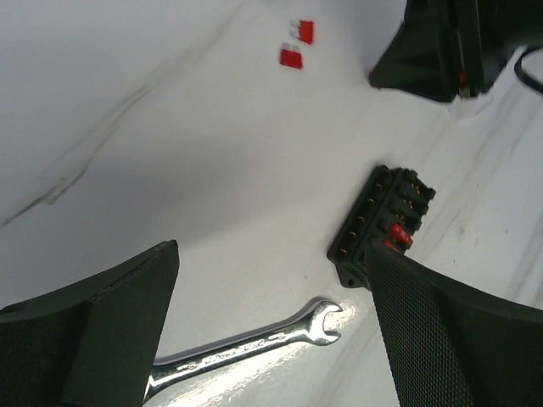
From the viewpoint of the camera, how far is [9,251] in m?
0.184

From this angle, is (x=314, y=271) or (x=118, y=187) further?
(x=314, y=271)

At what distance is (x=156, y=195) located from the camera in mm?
216

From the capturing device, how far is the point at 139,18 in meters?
0.222

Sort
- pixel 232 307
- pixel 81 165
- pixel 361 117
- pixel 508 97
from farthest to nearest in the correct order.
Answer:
1. pixel 508 97
2. pixel 361 117
3. pixel 232 307
4. pixel 81 165

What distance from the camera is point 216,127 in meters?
0.235

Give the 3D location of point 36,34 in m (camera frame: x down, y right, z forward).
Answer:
(-0.103, -0.141, 0.198)

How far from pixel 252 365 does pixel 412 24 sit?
25.7cm

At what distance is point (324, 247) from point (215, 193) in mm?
93

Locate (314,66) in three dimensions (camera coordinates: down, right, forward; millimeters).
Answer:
(-113, 35, 271)

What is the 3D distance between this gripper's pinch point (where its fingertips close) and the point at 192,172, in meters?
0.098

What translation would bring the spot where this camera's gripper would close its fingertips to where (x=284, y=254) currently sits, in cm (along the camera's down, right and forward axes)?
(1.9, 1.6, 9.5)

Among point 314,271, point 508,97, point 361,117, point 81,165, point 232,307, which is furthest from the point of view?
point 508,97

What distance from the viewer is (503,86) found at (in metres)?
0.362

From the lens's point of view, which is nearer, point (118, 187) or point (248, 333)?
point (118, 187)

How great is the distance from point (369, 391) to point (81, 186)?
10.14 inches

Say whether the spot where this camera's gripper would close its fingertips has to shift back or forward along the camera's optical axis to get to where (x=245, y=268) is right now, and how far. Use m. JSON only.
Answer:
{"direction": "forward", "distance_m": 0.083}

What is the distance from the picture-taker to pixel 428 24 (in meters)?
0.216

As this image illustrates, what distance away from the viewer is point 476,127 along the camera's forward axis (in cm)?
33.9

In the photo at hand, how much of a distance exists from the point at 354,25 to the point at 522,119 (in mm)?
232

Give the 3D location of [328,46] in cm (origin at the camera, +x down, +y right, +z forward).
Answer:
(-13.4, 4.8, 27.8)

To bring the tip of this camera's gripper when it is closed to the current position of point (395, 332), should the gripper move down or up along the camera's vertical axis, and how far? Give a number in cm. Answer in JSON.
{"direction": "down", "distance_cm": 2.6}

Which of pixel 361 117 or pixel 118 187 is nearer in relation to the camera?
pixel 118 187

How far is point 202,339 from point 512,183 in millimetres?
351

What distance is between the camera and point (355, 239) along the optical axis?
24.8cm

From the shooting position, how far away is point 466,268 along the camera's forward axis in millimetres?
314

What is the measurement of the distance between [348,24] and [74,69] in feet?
0.723
